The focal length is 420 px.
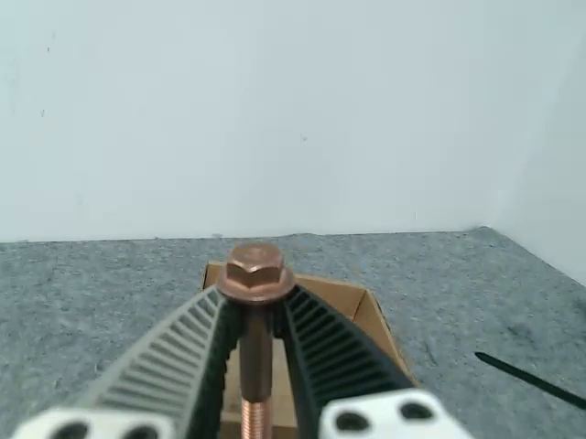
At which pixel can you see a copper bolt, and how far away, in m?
[255, 275], 0.112 m

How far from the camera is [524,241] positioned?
869 mm

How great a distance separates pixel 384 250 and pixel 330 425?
2.070ft

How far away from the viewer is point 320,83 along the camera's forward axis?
57.7 cm

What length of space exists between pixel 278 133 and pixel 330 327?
52.1cm

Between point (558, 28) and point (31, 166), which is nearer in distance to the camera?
point (31, 166)

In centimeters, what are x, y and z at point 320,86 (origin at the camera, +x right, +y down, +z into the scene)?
(5.0, -18.3, 58.1)

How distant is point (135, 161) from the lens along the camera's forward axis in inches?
21.37

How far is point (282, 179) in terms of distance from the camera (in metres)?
0.645

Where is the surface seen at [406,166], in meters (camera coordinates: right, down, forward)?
(0.216, -0.090, 0.738)

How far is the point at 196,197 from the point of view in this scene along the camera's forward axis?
605 mm

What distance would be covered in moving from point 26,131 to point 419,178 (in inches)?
24.39

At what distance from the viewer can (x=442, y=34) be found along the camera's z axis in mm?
616

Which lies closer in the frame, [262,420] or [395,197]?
[262,420]

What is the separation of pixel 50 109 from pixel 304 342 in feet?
1.606

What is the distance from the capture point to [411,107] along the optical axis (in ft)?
2.189

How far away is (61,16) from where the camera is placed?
1.431 ft
